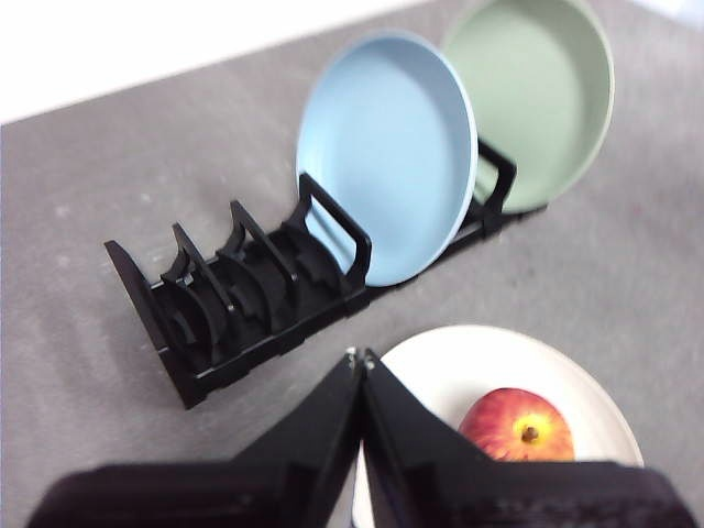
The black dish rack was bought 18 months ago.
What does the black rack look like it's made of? It seems to be made of plastic.
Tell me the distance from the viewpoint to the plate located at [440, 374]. Somewhere near 39.3 centimeters.
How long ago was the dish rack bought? 18 months ago
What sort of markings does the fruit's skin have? Its red skin has yellowish streaks and patches.
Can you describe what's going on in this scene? A black dish rack stands on a grey surface, holding a light blue plate and a pale green one, with several slots left empty. Nearby, a red apple sits on a white plate, and the dark fingers of a gripper reach in from the bottom edge.
